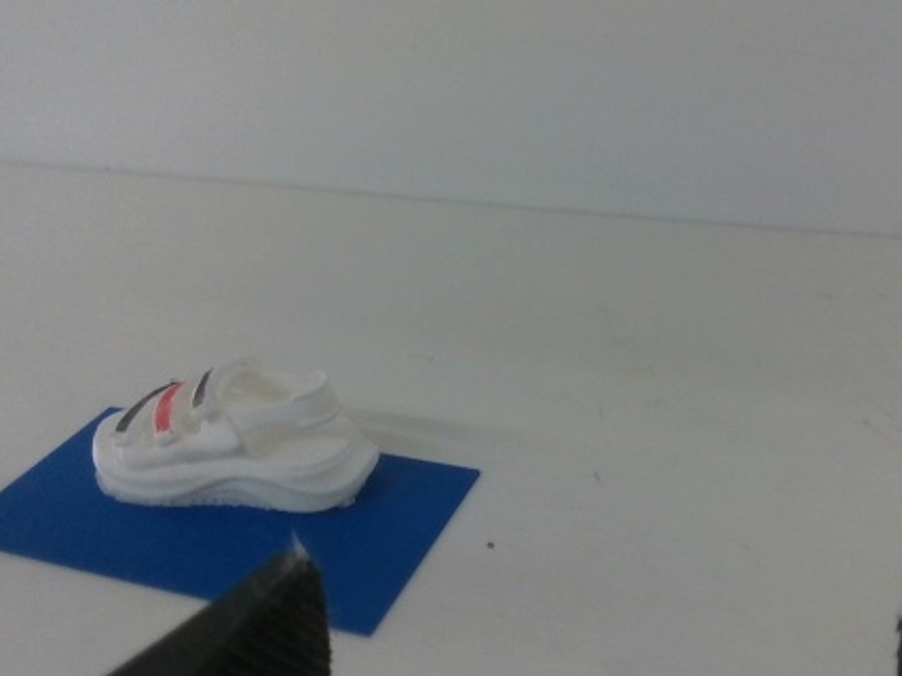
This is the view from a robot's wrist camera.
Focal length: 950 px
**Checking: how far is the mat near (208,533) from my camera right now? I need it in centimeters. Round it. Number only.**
38

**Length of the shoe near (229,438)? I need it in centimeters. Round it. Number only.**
11

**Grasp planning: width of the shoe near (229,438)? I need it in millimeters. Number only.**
60

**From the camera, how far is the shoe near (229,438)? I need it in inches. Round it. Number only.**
15

